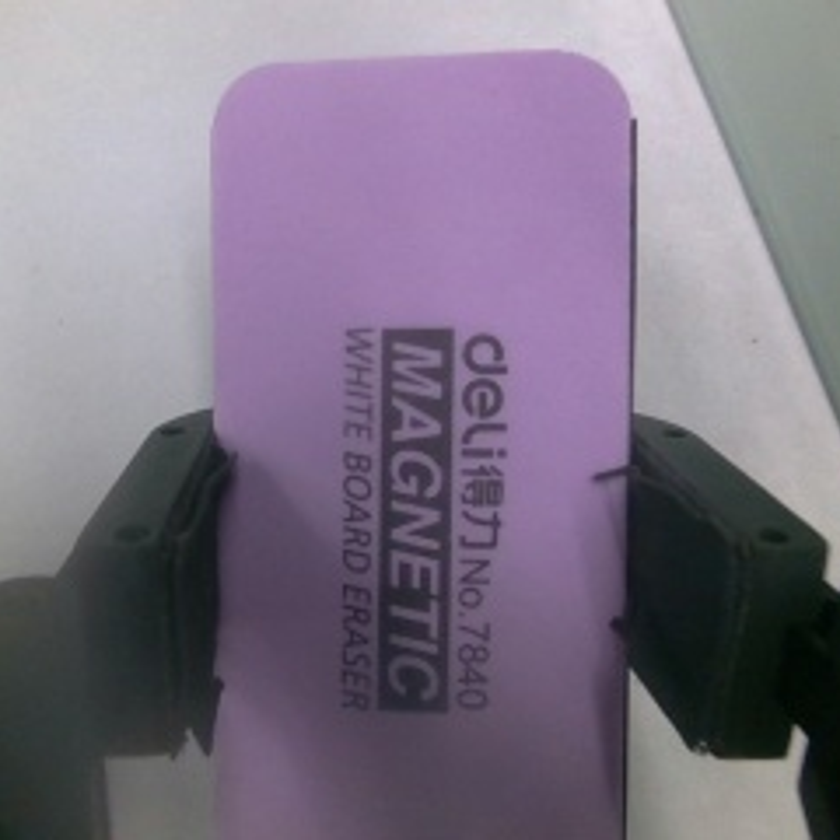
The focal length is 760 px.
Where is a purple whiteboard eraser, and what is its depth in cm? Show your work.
Location: (421, 176)
Edge pixels: (225, 446), (628, 446)
Size in the image = 628 − 225 = 403 px
Physical size ≈ 4.4 cm
Depth = focal length × physical size / size in the image = 760 × 4.4 / 403 = 8.3 cm
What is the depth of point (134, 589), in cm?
6.8
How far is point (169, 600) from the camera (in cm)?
7.0
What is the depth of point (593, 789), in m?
0.081
